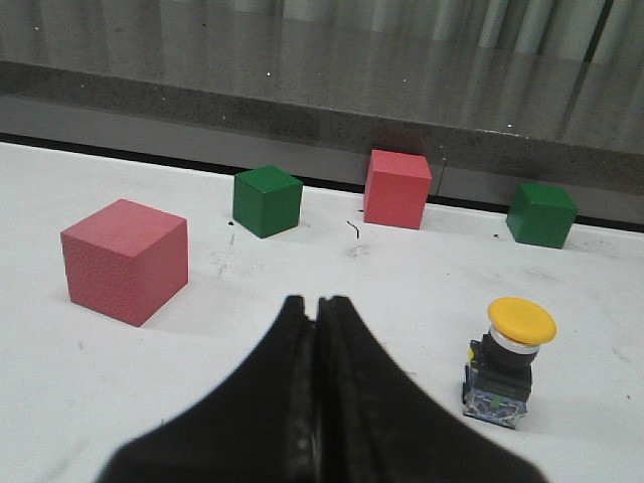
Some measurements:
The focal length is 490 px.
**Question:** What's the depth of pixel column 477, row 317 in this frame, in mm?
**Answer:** 400 millimeters

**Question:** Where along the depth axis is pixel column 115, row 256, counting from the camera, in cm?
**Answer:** 31.9 centimeters

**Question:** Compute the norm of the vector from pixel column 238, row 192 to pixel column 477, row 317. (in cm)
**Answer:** 23.8 centimeters

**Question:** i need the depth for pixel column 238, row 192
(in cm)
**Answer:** 46.5 centimeters

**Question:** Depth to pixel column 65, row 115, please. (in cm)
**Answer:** 56.2 centimeters

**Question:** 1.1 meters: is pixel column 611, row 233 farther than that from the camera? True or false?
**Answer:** false

